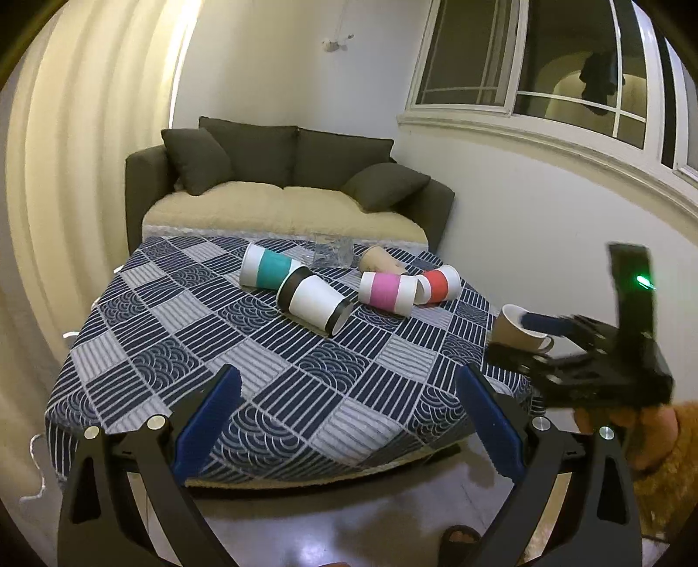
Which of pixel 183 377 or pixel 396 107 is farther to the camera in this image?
pixel 396 107

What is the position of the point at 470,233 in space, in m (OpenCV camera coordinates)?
(0.488, -0.240, 1.003)

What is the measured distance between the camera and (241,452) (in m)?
0.208

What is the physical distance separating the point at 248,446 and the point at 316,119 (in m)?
1.569

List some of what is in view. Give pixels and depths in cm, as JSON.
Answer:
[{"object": "tan cup", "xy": [378, 260], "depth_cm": 51.2}]

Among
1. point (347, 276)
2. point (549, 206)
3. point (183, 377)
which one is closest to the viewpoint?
point (183, 377)

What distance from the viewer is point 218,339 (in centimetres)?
31.9

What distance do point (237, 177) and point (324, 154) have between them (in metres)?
0.467

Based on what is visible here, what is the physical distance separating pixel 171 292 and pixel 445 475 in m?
0.776

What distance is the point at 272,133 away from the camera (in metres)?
1.168

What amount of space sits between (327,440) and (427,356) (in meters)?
0.200

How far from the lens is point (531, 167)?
690mm

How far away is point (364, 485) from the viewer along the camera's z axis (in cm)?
53.7

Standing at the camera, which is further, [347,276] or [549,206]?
[549,206]

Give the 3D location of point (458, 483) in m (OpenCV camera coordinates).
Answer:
(0.298, 0.528, 0.562)

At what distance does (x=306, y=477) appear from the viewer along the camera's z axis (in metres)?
0.250

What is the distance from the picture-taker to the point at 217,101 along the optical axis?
3.517 feet

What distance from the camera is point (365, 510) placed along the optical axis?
480 millimetres
